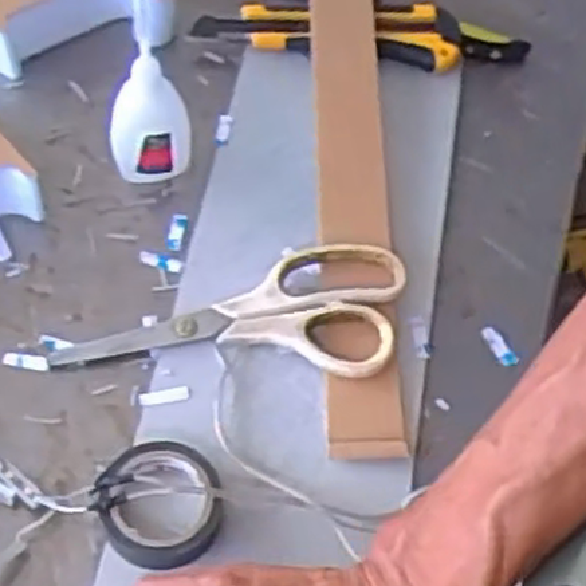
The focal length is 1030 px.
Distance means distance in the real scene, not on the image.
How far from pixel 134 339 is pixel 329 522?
0.460 ft

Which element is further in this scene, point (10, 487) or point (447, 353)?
point (447, 353)

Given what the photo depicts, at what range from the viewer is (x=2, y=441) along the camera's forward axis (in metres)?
0.512

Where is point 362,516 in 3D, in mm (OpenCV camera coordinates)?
(33, 108, 493)

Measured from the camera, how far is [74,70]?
0.644 metres

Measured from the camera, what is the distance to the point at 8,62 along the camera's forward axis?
63.0 centimetres

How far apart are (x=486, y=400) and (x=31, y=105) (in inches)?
12.76

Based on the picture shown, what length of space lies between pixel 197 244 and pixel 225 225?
0.067 feet

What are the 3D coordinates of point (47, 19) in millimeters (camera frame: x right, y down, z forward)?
(-149, -165, 632)

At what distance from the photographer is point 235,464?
504mm

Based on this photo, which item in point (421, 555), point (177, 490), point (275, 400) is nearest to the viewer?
point (421, 555)

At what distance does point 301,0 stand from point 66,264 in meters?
0.255

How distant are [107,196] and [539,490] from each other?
32.5cm

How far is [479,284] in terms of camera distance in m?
0.586

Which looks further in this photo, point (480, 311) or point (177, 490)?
point (480, 311)

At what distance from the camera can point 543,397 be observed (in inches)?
15.03

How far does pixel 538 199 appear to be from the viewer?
62.2cm

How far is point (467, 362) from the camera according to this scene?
55.8 centimetres

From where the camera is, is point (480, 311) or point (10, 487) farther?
point (480, 311)

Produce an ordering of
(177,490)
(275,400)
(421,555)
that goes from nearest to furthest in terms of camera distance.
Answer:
(421,555) → (177,490) → (275,400)

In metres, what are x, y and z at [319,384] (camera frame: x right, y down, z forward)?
(0.014, 0.047, 0.533)

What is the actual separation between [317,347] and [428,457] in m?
0.079

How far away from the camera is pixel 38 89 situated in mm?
638
